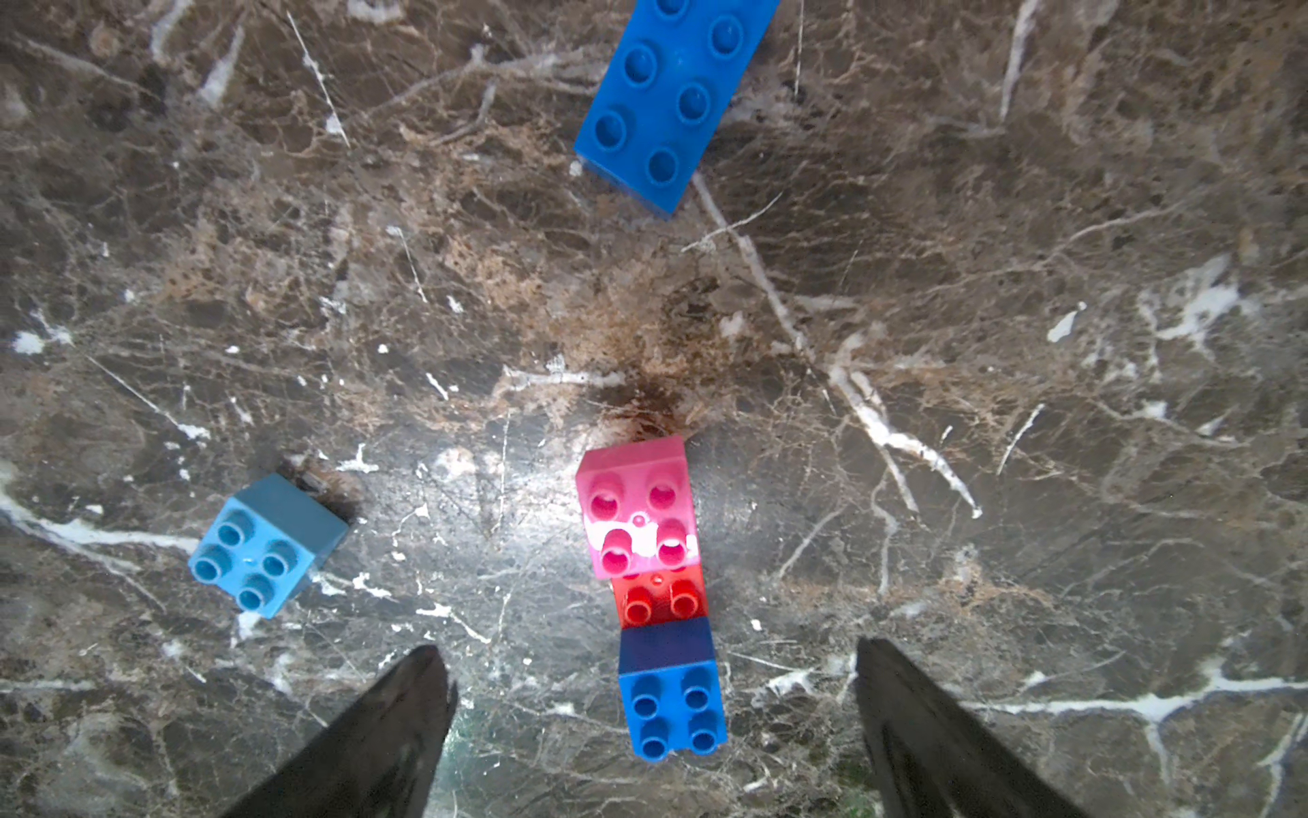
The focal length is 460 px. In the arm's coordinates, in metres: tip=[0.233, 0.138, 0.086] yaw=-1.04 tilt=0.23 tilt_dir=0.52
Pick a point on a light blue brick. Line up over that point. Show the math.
Light blue brick: pixel (265, 546)
Spot straight below the gripper: (654, 564)
Offset right in the image ≈ -0.130 m
Offset up in the image ≈ -0.008 m, after correcting for the viewing angle (in raw pixels, the point is above the landing spot)
Image right, in the arm's axes = (cos(yaw), sin(yaw)) = (cos(-1.04), sin(-1.04)) = (0.506, -0.862)
Image up, in the arm's axes = (-sin(yaw), cos(yaw)) = (0.862, 0.506)
Move = offset right · image right + offset up · image up = -0.130 · (0.506, -0.862) + (-0.008) · (0.862, 0.506) = (-0.073, 0.108) m
Target = tip + move = (0.233, 0.138) + (-0.073, 0.108) = (0.160, 0.246) m
Length of the move = √((-0.073)² + 0.108²) = 0.130 m
Lined up before the move (within 0.02 m)? 0.130 ≥ 0.02, so no
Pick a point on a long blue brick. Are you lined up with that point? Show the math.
Long blue brick: pixel (672, 92)
Spot straight below the gripper: (654, 564)
Offset right in the image ≈ 0.003 m
Offset up in the image ≈ 0.119 m
Image right, in the arm's axes = (cos(yaw), sin(yaw)) = (cos(-1.04), sin(-1.04)) = (0.506, -0.862)
Image up, in the arm's axes = (-sin(yaw), cos(yaw)) = (0.862, 0.506)
Move = offset right · image right + offset up · image up = 0.003 · (0.506, -0.862) + 0.119 · (0.862, 0.506) = (0.104, 0.058) m
Target = tip + move = (0.233, 0.138) + (0.104, 0.058) = (0.337, 0.196) m
Length of the move = √(0.104² + 0.058²) = 0.119 m
Lined up (within 0.02 m)? 0.119 ≥ 0.02, so no
